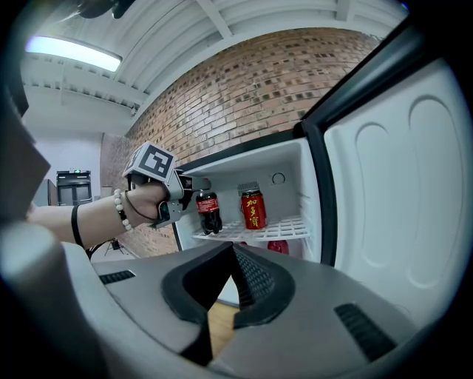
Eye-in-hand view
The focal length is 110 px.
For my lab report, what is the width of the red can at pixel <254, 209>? 6.4 cm
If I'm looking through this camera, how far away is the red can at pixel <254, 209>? 29.7 cm
